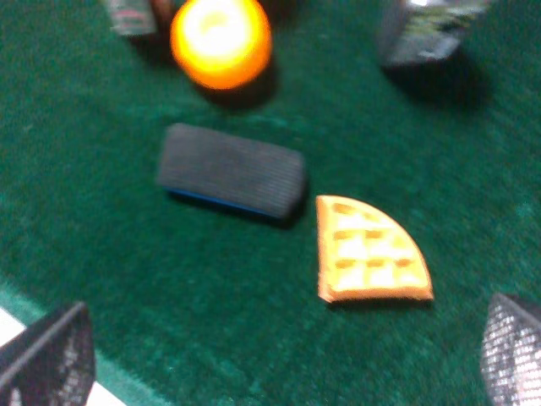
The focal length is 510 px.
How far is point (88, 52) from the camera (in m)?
0.46
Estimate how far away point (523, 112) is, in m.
0.46
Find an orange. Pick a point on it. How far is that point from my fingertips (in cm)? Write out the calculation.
Where the fingertips would meet: at (288, 336), depth ~ 12.0 cm
Orange: at (221, 37), depth ~ 40.1 cm
Ahead = object depth - fingertip depth = 40.1 - 12.0 = 28.1 cm
Right of the fingertips ~ -4.2 cm
Down from the fingertips ~ -16.2 cm
Straight-line distance = sqrt(ahead**2 + right**2 + down**2) = sqrt(28.1**2 + (-4.2)**2 + (-16.2)**2) = 32.7 cm
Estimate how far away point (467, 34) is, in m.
0.47
